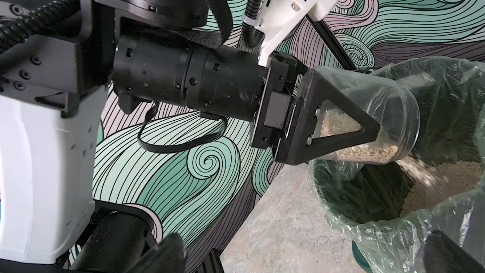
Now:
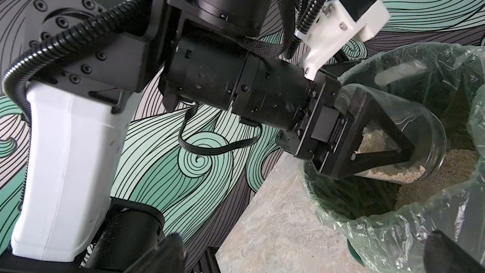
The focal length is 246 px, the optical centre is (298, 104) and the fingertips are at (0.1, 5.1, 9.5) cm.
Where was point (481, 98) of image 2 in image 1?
out of view
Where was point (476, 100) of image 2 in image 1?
[482, 113]
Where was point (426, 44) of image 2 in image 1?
[435, 58]
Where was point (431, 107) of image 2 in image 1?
[438, 117]
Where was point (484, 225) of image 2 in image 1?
out of view
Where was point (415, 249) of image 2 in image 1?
[421, 253]
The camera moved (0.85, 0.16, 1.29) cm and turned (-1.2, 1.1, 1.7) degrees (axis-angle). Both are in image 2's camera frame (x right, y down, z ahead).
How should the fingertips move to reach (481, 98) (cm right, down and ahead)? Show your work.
Same point in image 1: out of view, so can't triangulate
Depth by eye ≈ 18.6 cm
Right of the camera = (x - centre x) × depth / focal length = (481 - 298) × 18.6 / 246 = 13.8 cm
Down from the camera = (y - centre y) × depth / focal length = (98 - 104) × 18.6 / 246 = -0.5 cm
From the fingertips = (right, down, depth) - fingertips = (13.8, -0.5, 18.6) - (0.1, 5.1, 9.5) = (13.7, -5.6, 9.1) cm
If I closed now, would that point be between the fingertips? no
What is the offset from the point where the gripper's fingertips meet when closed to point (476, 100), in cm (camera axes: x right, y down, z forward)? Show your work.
Same point in image 1: (482, 113)
Lens distortion: small
Corrected for the turn = (482, 113) rotated by (1.2, -1.1, -1.7) degrees = (475, 102)
Disparity in y = 102 - 100 = 2 px, too small to triangulate
Depth by eye ≈ 19.1 cm
Right of the camera = (x - centre x) × depth / focal length = (476 - 298) × 19.1 / 246 = 13.8 cm
Down from the camera = (y - centre y) × depth / focal length = (100 - 104) × 19.1 / 246 = -0.3 cm
From the fingertips = (right, down, depth) - fingertips = (13.8, -0.3, 19.1) - (0.1, 5.1, 9.5) = (13.7, -5.4, 9.6) cm
If I closed now, would that point be between the fingertips? no
